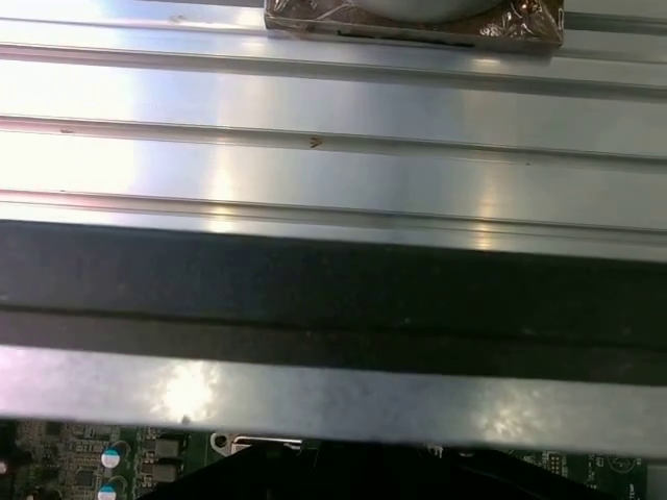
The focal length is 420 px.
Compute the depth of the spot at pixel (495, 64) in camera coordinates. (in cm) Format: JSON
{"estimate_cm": 22.5}
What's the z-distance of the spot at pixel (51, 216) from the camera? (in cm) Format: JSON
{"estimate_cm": 21.9}
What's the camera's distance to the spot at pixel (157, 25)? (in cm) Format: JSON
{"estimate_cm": 22.5}
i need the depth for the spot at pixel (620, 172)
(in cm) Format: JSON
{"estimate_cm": 22.4}
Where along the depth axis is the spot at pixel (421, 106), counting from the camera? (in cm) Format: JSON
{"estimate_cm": 22.5}
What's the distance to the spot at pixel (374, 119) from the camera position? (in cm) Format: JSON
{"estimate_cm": 22.4}
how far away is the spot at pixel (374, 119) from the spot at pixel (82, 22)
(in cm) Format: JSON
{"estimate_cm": 16.9}
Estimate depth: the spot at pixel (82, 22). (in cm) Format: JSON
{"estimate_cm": 22.5}
